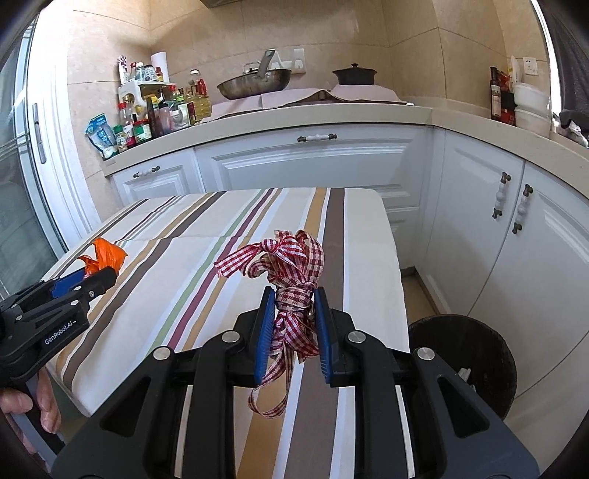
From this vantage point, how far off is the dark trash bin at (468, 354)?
Roughly 32.4cm from the viewpoint.

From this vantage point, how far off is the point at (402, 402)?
Roughly 10.6cm from the viewpoint.

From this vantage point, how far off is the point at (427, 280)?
Roughly 83.4cm from the viewpoint.

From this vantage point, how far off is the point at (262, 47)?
Roughly 86.7cm from the viewpoint.

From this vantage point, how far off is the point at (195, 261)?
Roughly 30.8cm from the viewpoint.

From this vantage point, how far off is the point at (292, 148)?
Roughly 66.3cm from the viewpoint.

